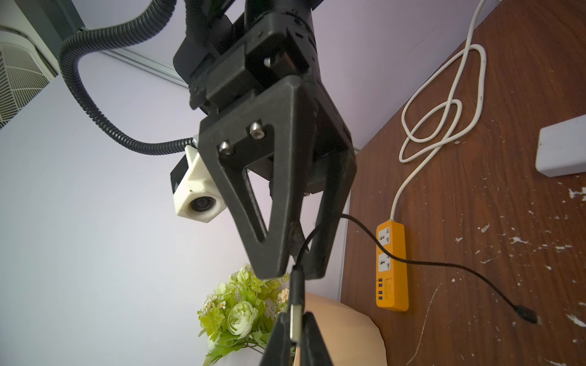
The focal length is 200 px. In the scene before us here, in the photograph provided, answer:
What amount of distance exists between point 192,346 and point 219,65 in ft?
1.84

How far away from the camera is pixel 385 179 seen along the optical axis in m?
0.54

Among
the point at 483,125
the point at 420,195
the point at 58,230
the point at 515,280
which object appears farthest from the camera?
the point at 58,230

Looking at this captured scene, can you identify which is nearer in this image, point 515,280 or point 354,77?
point 515,280

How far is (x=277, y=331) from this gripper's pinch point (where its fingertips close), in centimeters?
1.8

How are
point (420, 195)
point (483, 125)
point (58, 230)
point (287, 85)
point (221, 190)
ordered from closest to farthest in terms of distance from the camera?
point (287, 85), point (221, 190), point (483, 125), point (420, 195), point (58, 230)

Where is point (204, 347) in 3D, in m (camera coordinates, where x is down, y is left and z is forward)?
(0.320, 0.206, 0.474)

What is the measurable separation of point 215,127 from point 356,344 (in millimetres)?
382

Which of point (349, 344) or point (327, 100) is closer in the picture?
point (327, 100)

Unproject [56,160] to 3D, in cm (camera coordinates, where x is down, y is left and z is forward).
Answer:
(-8.8, 57.4, 49.7)

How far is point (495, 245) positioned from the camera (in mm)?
262

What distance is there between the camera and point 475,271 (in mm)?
274

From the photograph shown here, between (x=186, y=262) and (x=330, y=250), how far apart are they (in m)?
0.51

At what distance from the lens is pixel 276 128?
0.09 meters

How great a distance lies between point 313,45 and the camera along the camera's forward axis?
11.9 centimetres

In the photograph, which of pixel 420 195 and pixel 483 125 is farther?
pixel 420 195

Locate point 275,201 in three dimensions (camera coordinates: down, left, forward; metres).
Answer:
(0.001, 0.008, 0.085)

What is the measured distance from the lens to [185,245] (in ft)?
1.74

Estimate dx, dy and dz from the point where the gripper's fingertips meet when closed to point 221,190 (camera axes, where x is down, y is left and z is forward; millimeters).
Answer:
(-54, 36, 7)

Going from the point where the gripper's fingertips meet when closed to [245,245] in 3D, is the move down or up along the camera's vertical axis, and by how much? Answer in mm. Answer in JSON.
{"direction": "up", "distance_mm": 31}

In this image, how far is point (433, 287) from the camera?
0.32 metres

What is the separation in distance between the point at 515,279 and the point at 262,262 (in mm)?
311

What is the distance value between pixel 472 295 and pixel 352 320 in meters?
0.19

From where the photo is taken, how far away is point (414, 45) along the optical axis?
457 millimetres

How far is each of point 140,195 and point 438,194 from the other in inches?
26.60

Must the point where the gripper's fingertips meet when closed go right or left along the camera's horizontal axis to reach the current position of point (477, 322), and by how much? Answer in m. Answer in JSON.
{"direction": "right", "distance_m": 0.230}

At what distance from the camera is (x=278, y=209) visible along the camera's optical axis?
0.08 meters
